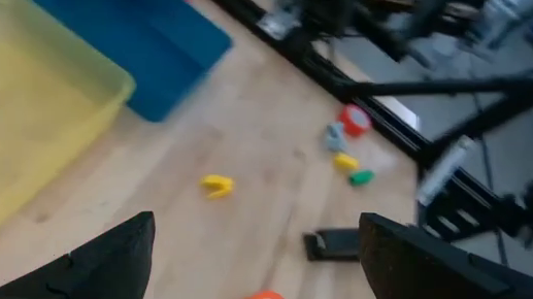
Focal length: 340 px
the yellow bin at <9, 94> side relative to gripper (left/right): Left.
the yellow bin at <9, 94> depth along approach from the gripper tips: 279 millimeters.
